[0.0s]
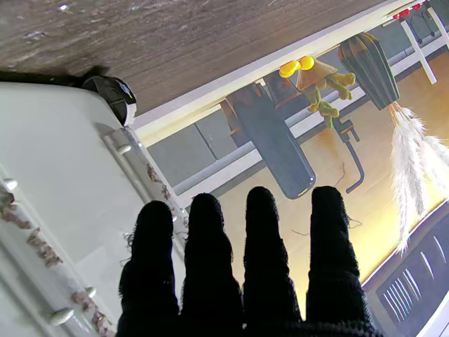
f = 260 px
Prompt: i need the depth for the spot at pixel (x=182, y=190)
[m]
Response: Maybe 0.513 m.

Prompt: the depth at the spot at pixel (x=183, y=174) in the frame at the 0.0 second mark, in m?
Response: 0.518 m, roughly.

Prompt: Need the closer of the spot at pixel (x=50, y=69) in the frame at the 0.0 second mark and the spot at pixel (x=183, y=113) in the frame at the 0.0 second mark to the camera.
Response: The spot at pixel (x=50, y=69) in the frame at the 0.0 second mark, by the look of it.

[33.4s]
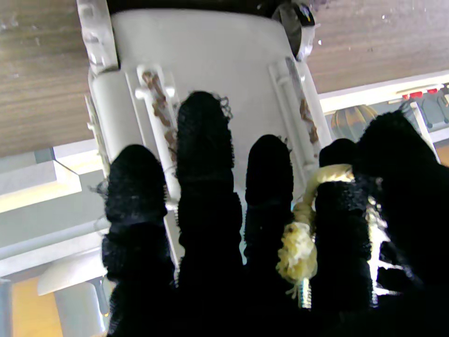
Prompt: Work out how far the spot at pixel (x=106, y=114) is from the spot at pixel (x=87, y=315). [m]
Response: Somewhere around 0.412 m.

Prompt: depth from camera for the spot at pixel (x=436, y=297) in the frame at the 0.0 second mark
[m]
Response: The spot at pixel (x=436, y=297) in the frame at the 0.0 second mark sits about 0.559 m away.

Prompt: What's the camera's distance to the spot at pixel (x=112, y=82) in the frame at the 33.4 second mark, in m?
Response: Looks like 0.184 m.

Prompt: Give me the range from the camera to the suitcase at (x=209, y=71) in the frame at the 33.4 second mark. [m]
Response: Roughly 0.201 m.

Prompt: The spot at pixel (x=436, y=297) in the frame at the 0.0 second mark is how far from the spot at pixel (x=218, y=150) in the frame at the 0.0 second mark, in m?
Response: roughly 0.620 m

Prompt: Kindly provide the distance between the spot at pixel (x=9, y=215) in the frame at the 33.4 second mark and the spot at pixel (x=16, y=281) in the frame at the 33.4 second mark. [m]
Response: 0.112 m

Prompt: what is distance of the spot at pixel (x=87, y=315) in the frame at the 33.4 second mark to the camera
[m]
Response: Approximately 0.441 m.

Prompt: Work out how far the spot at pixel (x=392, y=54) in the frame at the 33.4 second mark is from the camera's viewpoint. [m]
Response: Estimated at 0.418 m.

